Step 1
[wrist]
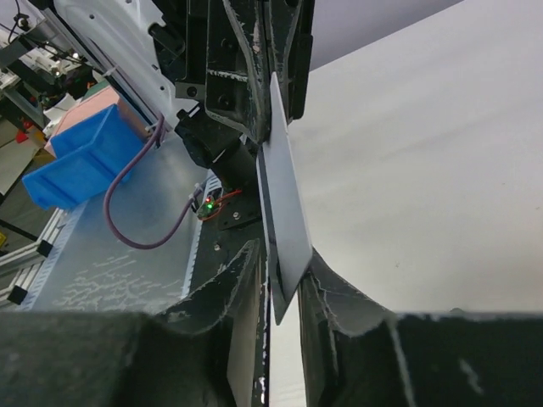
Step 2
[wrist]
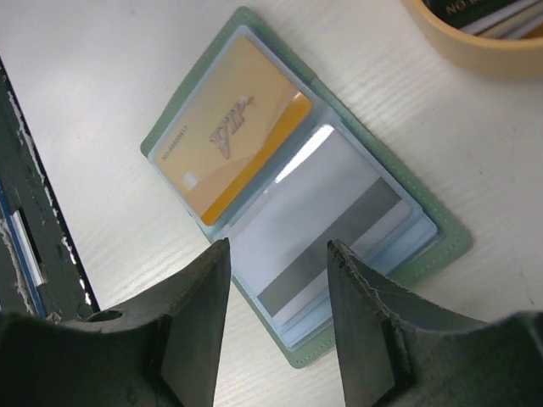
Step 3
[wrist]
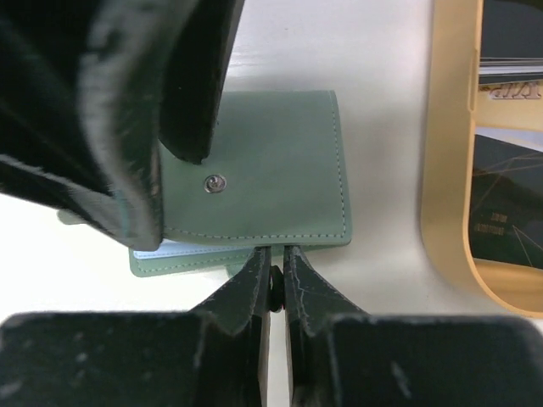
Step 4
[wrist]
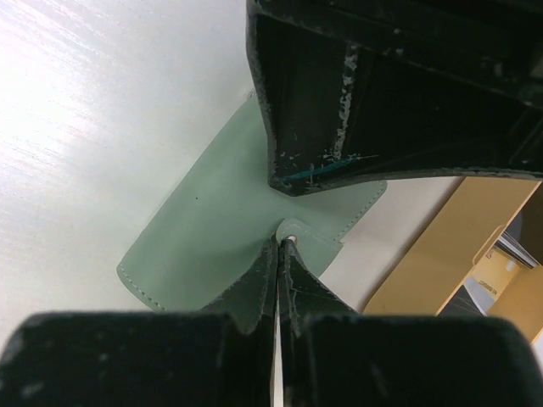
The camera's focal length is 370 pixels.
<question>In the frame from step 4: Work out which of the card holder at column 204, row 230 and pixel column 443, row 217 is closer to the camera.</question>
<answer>card holder at column 204, row 230</answer>
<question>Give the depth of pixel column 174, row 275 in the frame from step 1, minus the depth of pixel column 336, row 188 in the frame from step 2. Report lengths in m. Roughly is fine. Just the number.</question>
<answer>0.35</answer>
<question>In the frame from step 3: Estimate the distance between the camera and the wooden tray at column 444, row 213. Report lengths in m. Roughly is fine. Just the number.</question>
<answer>0.16</answer>
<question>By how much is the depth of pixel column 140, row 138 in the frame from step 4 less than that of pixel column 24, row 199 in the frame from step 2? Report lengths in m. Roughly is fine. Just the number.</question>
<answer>0.17</answer>
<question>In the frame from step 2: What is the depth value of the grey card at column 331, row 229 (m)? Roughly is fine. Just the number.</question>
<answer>0.16</answer>
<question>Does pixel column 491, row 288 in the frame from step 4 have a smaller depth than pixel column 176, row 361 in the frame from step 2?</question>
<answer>no</answer>
